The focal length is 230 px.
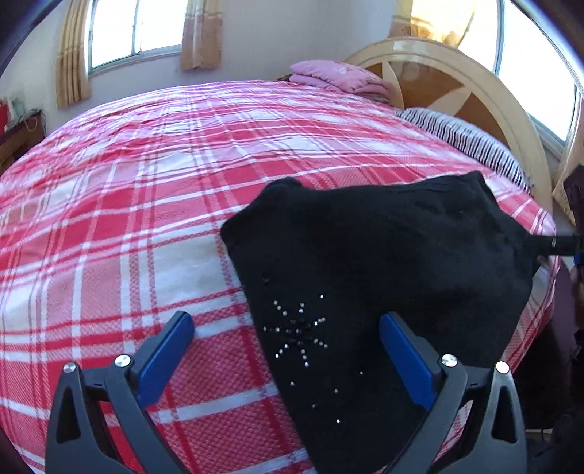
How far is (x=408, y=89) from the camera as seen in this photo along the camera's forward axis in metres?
0.928

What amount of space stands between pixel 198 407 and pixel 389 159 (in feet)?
1.167

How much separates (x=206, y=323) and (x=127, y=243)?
0.288ft

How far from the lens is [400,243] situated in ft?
0.383

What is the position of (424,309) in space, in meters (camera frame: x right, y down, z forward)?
(0.077, 0.033, 0.103)

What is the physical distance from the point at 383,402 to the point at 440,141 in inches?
32.47

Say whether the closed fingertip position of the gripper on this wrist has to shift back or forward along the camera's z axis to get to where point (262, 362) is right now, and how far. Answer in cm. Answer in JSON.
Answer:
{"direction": "back", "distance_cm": 2.7}

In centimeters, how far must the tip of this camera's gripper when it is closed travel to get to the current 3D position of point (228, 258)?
4.8

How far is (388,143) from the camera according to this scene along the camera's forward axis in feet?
1.204

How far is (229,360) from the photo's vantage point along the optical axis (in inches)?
3.98

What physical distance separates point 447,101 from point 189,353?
1381mm

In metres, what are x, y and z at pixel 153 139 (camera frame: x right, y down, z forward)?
(-0.204, -0.169, 0.271)

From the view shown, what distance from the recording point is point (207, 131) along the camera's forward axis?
301mm

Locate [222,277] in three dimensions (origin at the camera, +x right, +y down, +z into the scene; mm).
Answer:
(-38, 17, 131)

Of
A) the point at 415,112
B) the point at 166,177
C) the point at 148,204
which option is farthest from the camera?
the point at 415,112

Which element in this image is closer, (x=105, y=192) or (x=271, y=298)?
(x=271, y=298)

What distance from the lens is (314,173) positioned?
221 mm

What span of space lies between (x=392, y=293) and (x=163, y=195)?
195mm

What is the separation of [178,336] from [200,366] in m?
0.020

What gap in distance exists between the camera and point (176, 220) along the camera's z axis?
156mm

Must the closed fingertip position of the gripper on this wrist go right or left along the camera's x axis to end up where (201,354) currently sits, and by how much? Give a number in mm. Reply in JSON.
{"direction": "left", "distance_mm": 43}

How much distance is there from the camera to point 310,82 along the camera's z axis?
1069 millimetres

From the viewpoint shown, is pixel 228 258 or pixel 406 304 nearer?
pixel 406 304

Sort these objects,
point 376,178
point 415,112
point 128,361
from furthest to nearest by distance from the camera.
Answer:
1. point 415,112
2. point 376,178
3. point 128,361

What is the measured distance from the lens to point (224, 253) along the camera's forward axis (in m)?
0.141

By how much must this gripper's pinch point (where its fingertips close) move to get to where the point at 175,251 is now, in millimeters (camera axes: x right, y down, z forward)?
(-73, -33, 6)

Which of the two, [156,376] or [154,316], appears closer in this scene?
[156,376]
